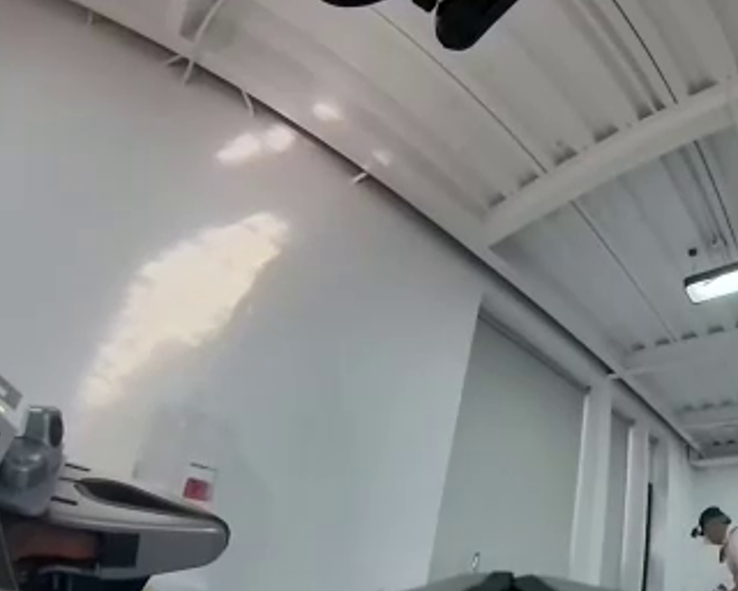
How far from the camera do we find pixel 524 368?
2527mm

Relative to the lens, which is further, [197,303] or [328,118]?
[328,118]

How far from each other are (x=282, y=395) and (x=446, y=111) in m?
1.581

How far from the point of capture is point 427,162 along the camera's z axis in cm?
209.6

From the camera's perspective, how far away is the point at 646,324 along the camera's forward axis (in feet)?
7.653

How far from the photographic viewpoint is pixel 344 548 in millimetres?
1297

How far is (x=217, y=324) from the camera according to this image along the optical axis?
149.9cm

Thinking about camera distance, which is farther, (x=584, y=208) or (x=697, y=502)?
(x=697, y=502)

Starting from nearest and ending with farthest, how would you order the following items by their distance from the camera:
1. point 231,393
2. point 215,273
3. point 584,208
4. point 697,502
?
1. point 231,393
2. point 215,273
3. point 584,208
4. point 697,502

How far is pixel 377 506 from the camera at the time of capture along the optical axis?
1.435 meters

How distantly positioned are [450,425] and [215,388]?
45.95 inches

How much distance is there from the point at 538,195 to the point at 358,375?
1334 millimetres

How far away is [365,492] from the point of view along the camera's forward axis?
4.747 ft

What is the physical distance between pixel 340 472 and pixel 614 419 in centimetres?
318.7

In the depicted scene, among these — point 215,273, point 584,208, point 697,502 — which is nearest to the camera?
point 215,273

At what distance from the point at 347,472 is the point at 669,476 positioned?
4.051 meters

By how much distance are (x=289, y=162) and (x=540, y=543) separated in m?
2.974

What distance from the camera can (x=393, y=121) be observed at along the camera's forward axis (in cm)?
198.6

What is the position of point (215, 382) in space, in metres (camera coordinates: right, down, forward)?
(-0.611, 0.304, 1.403)

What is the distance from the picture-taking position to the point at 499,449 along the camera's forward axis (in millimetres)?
2079

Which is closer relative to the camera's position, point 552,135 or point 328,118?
point 552,135

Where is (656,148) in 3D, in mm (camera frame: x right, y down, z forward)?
(1183, -766, 1239)

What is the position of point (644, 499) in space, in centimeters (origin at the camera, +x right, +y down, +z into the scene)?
(295.2, 218.8, 255.5)
